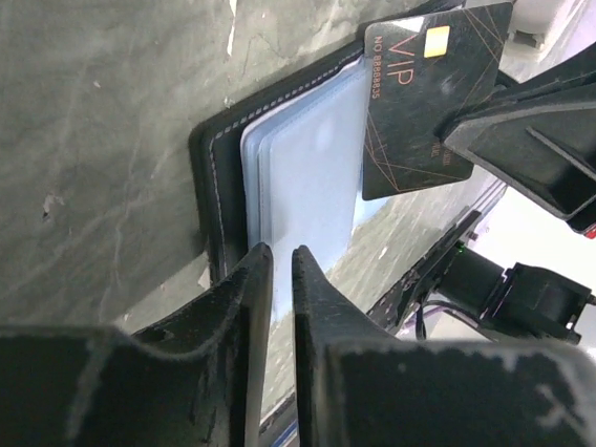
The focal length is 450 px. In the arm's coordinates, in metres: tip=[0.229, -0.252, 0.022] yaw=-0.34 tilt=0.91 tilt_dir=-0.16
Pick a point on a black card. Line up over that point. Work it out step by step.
Black card: pixel (432, 52)
Going straight down, the gripper lands at: (240, 225)
Offset right in the picture: about 0.080 m
Offset up in the picture: about 0.041 m
Picture right, in the arm's axes = (cos(yaw), sin(yaw)) = (cos(-0.34), sin(-0.34)) = (0.943, -0.333)
Picture up, in the arm's axes = (-sin(yaw), cos(yaw)) = (0.333, 0.943)
Move = offset right * picture right + offset up * picture up = 0.080 * (0.943, -0.333) + 0.041 * (0.333, 0.943) = (0.089, 0.012) m
Target = tip + move = (0.229, -0.252) + (0.089, 0.012) = (0.318, -0.240) m
Distance to move = sqrt(0.089^2 + 0.012^2) = 0.090 m
Lined up before moving (within 0.02 m)? 0.090 >= 0.02, so no
